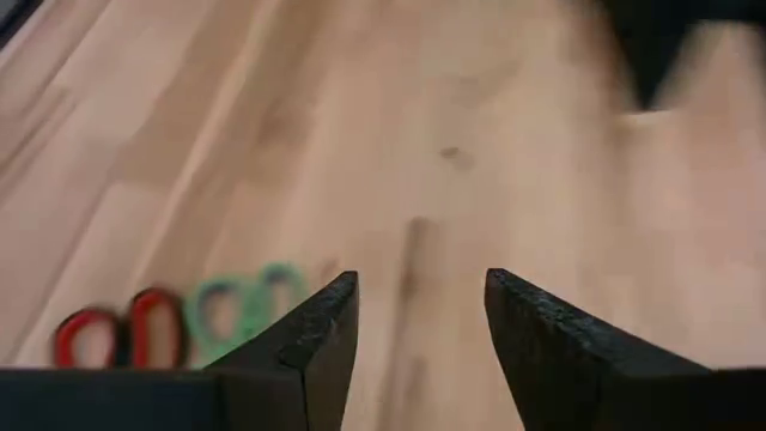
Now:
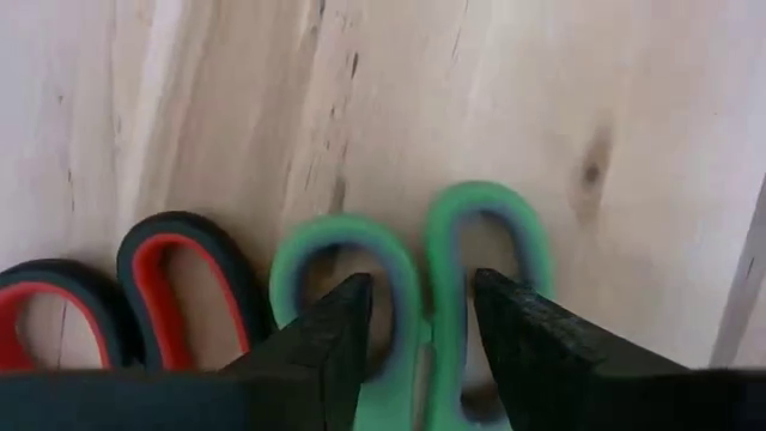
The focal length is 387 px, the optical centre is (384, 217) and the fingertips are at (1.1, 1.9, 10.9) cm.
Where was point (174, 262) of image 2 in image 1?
[151, 310]
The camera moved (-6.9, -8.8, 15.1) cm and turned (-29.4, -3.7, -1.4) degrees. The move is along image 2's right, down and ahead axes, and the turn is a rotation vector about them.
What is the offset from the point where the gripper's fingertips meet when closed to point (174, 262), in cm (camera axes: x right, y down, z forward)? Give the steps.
Same point in image 1: (151, 310)
Lens distortion: small
Corrected for the turn = (151, 310) rotated by (29.4, 3.7, 1.4) degrees = (181, 102)
Shift in y = 102 − 262 = -160 px
Pixels from centre = 102 − 217 = -115 px
Depth = (focal length × move down − pixels from centre × move ahead) / shift = (387 × (-8.8) − (-115) × 15.1) / (-160) = (-3405.6 − (-1736.5)) / (-160) = -1669.1 / (-160) = 10.4 cm
Right of the camera = (x − centre x) × depth / focal length = (174 − 384) × 10.4 / 387 = -5.6 cm
Down from the camera = (y − centre y) × depth / focal length = (262 − 217) × 10.4 / 387 = 1.2 cm
From the fingertips = (right, down, depth) − fingertips = (-5.6, 1.2, 10.4) − (1.1, 1.9, 10.9) = (-6.7, -0.7, -0.5) cm
Between the fingers? no
